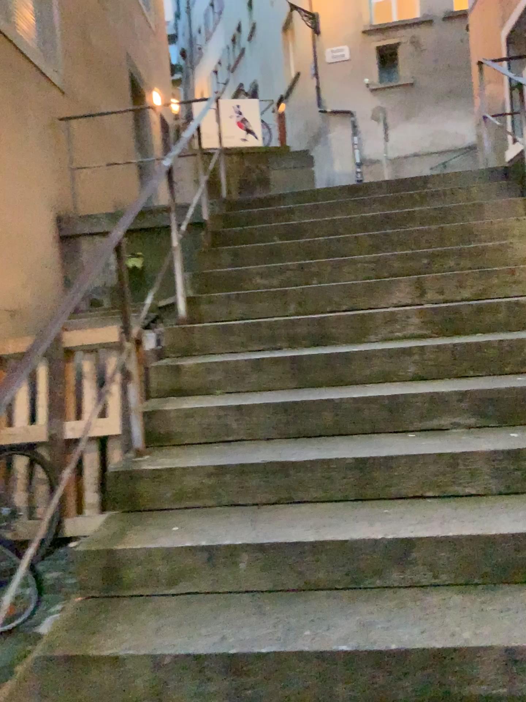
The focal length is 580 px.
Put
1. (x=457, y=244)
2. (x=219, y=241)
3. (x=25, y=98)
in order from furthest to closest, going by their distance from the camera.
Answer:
(x=25, y=98) → (x=219, y=241) → (x=457, y=244)

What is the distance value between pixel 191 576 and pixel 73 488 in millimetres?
1814

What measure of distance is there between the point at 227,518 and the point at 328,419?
2.13 feet

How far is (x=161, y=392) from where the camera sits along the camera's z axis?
2.74 metres

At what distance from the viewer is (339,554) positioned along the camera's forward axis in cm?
181

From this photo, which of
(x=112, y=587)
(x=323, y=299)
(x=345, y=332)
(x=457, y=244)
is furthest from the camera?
(x=457, y=244)

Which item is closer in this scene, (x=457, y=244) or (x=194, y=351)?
(x=194, y=351)

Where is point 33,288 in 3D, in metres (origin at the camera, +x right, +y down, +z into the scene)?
(-1.78, -0.43, 4.50)

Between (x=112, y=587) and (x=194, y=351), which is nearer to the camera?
(x=112, y=587)

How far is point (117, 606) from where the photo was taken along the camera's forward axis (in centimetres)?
180

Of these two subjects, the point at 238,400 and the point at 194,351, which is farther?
the point at 194,351

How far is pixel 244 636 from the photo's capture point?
1.58 metres

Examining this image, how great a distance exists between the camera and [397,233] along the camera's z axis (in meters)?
3.97

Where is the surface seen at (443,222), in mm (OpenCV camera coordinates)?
(1267, -843, 4043)

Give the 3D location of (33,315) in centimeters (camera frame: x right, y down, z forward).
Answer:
(-173, -21, 439)

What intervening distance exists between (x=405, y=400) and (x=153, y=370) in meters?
1.22

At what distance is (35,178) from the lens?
15.8 ft

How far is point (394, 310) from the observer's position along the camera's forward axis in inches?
122

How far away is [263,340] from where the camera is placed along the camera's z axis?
119 inches

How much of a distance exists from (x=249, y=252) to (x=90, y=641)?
2748mm

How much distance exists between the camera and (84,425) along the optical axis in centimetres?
329

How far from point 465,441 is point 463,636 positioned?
796mm

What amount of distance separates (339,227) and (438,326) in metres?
1.48
